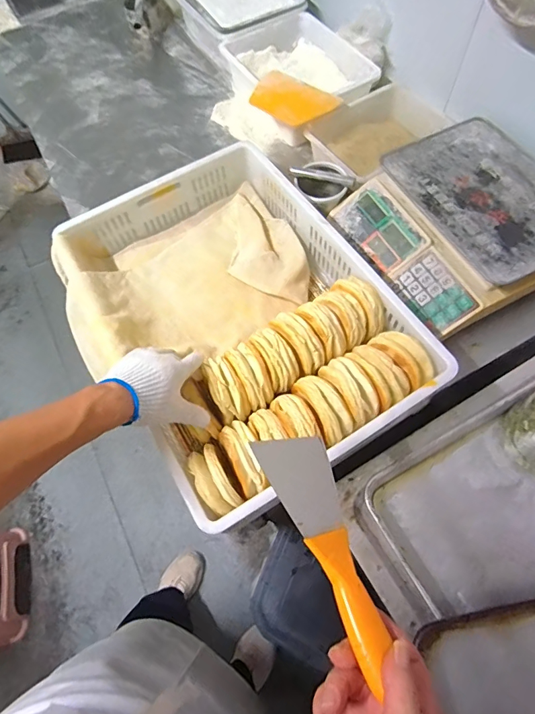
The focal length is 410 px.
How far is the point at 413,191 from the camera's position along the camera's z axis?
2.495ft

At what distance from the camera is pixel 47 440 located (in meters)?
0.399

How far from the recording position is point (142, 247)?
0.837m

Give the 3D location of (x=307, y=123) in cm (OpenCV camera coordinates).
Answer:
(9.0, -52.6, 93.0)

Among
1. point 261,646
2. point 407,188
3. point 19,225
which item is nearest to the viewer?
point 407,188

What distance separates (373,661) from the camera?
0.319 m

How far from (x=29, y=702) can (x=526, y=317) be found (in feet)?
3.193

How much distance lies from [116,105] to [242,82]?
13.76 inches

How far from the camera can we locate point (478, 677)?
51.9 centimetres

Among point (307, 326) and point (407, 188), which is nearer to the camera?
point (307, 326)

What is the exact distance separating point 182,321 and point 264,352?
0.207 m

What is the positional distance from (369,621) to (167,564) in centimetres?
117.1

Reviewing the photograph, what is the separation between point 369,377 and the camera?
60.0 cm

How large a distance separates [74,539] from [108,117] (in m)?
1.311

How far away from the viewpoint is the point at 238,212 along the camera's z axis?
0.838 metres

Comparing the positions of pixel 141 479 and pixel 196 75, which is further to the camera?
pixel 141 479

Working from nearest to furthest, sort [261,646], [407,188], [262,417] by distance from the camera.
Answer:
[262,417]
[407,188]
[261,646]

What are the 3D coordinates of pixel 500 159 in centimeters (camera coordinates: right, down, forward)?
(44.1, -37.3, 78.2)

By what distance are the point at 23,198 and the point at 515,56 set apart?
229.2 centimetres

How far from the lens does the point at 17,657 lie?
1.268 metres

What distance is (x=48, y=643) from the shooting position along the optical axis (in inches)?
50.79

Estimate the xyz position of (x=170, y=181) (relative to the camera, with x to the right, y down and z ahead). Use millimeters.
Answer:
(-188, -339, 801)
